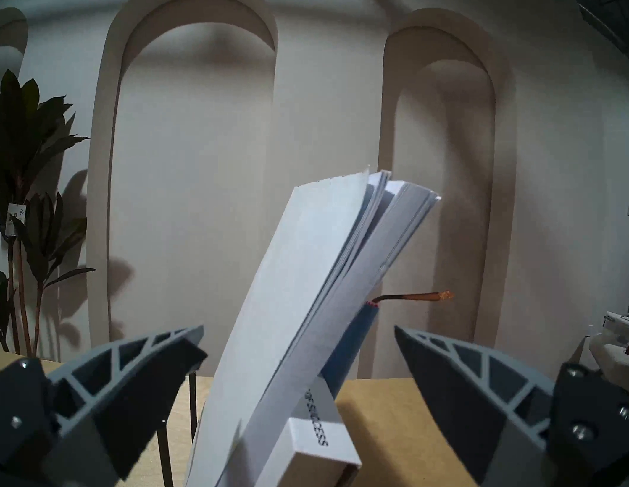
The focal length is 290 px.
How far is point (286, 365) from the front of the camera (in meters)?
0.12

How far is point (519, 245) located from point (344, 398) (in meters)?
1.49

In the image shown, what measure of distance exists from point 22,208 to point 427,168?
188.9 centimetres

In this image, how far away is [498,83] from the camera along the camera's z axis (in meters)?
1.53

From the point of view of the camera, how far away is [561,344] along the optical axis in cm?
161.2

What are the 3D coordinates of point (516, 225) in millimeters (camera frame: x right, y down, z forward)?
(1078, -100, 1464)

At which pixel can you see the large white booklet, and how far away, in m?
(293, 304), 0.141 m

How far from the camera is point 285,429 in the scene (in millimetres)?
118

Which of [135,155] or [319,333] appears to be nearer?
[319,333]

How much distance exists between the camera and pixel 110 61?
3.718ft

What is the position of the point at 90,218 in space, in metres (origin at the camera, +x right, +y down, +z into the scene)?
(-1.000, -0.114, 1.156)

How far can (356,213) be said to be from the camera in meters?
0.12

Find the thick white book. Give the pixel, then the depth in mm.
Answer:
(314, 448), 107 mm

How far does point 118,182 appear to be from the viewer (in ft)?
4.28

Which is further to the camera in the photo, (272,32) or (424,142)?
(424,142)

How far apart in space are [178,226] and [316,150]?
0.77 metres

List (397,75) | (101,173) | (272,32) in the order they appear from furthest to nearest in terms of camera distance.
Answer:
1. (397,75)
2. (272,32)
3. (101,173)

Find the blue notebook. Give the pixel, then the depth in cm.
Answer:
[351, 350], 17.1 cm

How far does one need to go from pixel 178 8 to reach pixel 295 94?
83.5 cm

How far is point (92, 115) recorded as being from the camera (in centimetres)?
108.2
